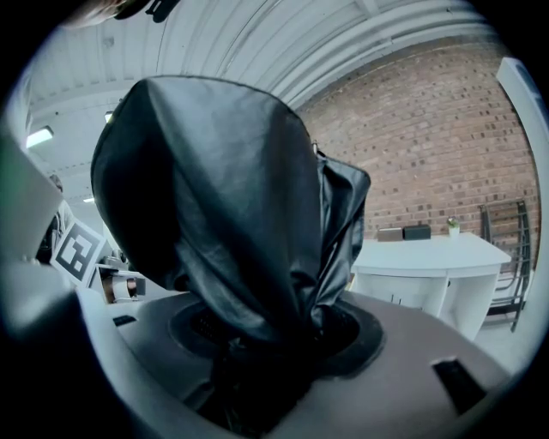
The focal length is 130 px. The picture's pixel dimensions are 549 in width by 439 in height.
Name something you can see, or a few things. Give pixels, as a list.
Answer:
- crumpled black umbrella (232, 207)

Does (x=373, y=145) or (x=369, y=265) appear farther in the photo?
(x=373, y=145)

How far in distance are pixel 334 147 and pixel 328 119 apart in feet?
1.23

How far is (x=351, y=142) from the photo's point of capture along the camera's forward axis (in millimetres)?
1095

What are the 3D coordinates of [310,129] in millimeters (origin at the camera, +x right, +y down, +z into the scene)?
(437, -1130, 1416)

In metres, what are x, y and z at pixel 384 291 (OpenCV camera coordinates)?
(0.986, 0.653, 0.882)

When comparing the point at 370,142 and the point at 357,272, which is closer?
the point at 357,272

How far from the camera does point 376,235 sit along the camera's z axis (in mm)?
1037

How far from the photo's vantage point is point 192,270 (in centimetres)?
6.5

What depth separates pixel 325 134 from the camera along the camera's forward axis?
128.8cm

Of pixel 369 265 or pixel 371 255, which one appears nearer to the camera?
pixel 369 265

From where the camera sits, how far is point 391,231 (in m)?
0.83

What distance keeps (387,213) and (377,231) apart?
206 millimetres

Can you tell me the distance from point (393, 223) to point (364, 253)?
472 millimetres

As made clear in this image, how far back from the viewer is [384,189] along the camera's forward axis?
0.94m

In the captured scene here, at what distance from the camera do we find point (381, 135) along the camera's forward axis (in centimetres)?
86.9

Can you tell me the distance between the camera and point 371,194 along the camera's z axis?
103.4 cm

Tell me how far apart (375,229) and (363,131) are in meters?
0.96
